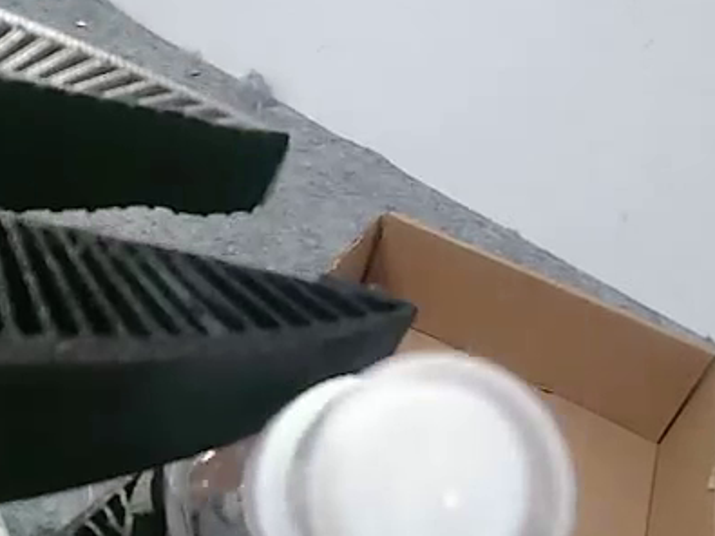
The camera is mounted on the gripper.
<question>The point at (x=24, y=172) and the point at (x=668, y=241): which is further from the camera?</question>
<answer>The point at (x=668, y=241).</answer>
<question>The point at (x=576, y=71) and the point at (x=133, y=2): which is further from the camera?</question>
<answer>The point at (x=133, y=2).</answer>
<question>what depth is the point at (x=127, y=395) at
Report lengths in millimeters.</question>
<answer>~82 millimetres.</answer>
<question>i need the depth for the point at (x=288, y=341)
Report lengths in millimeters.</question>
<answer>~98 millimetres.</answer>
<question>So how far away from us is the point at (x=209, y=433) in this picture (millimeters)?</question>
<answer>~94 millimetres.</answer>
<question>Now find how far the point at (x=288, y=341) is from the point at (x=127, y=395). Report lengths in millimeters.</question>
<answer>~23 millimetres.</answer>
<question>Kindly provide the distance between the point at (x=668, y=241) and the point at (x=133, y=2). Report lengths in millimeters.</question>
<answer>~511 millimetres.</answer>
